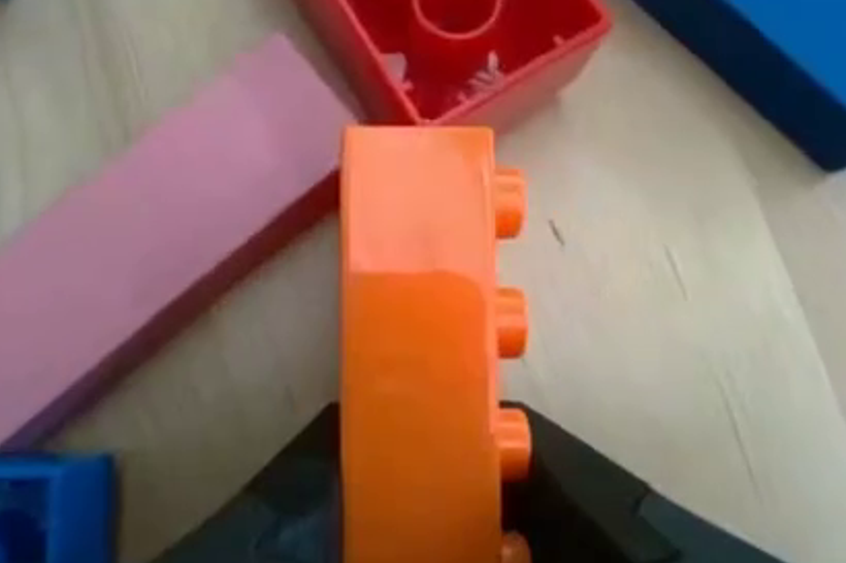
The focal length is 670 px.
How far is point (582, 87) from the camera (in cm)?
11.3
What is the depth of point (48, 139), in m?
0.116
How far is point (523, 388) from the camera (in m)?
0.110
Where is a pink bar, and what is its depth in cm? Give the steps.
Pixel: (112, 271)
Opposite edges: (88, 181), (195, 315)
Size in pixels = sqrt((195 - 88)^2 + (315 - 181)^2) = 171 px
Physical size: about 2.6 cm
Distance from the camera = focal length * physical size / size in pixels = 670 * 2.6 / 171 = 10.2 cm
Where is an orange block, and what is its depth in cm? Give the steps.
Pixel: (434, 442)
Opposite edges: (343, 391), (496, 391)
Size in pixels = 496 - 343 = 153 px
Physical size: about 1.8 cm
Distance from the camera = focal length * physical size / size in pixels = 670 * 1.8 / 153 = 7.9 cm
